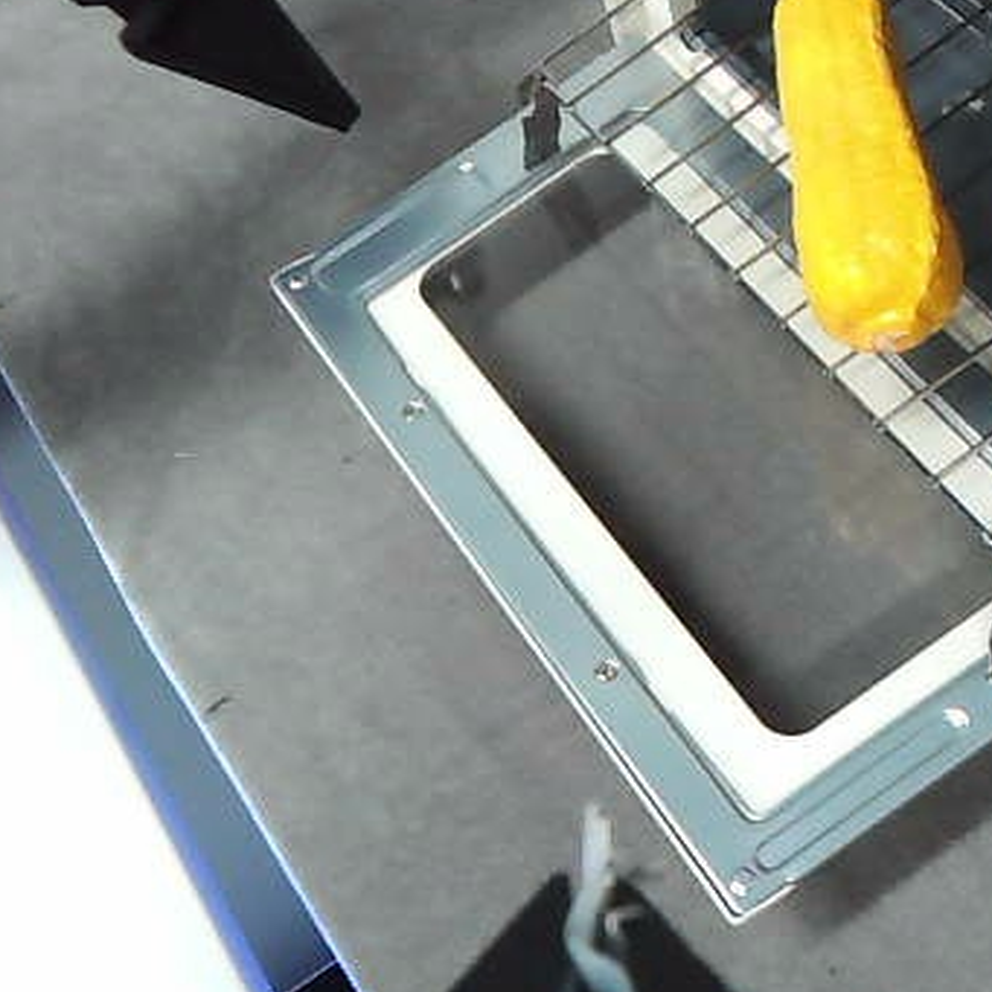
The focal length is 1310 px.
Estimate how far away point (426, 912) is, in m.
0.42
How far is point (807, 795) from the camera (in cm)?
37.9
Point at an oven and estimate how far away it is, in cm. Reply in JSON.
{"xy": [798, 562], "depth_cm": 44.1}
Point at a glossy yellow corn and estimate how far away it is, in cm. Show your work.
Position in the image: (877, 242)
Edge pixels: (793, 172), (915, 133)
Span in the image = √((915 − 793)² + (172 − 133)²) = 128 px
Real span ≈ 3.4 cm
Depth = focal length × real span / span in the image = 1310 × 3.4 / 128 = 34.8 cm
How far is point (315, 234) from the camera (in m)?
0.54
